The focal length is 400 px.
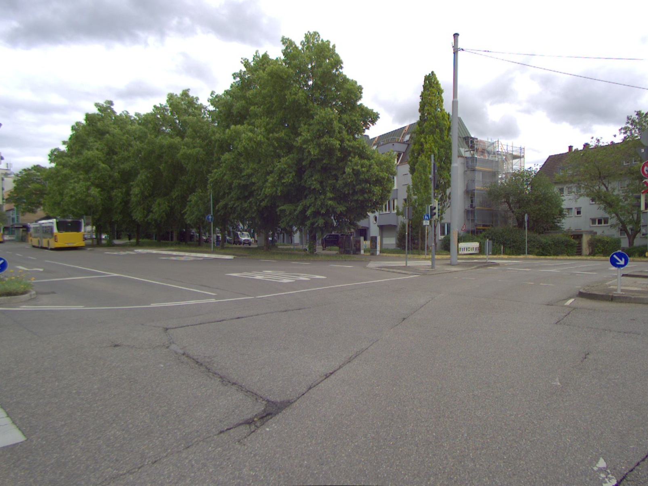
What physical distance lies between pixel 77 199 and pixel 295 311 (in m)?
39.8

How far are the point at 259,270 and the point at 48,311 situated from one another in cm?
953

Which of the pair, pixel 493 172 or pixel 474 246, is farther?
pixel 493 172

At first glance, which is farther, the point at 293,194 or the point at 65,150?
the point at 65,150

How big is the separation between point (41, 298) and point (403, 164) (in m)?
40.3

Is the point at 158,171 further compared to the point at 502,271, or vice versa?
the point at 158,171

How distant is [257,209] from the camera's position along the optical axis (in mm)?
30125

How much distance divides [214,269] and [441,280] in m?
9.79

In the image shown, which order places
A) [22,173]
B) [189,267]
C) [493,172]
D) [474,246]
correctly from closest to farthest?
[189,267], [474,246], [493,172], [22,173]

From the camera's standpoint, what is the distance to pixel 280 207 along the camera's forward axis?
82.1 feet

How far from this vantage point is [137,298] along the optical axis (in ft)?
32.7

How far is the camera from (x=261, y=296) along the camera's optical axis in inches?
406

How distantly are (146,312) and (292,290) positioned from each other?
4043 mm

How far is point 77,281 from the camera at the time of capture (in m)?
13.9

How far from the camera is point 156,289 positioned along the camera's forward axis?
1152 centimetres

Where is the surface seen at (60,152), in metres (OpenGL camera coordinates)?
(-27.49, 9.06, -42.87)

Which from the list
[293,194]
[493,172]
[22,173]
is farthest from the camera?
[22,173]

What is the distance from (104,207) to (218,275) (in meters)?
35.2

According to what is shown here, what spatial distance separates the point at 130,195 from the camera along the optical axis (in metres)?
42.0

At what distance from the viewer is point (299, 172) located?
30489mm

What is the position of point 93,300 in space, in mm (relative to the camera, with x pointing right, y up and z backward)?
(-5406, -1308, -9595)

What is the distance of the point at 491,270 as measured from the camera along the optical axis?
1704cm

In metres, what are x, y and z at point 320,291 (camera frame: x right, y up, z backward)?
(-0.09, -1.32, -11.18)
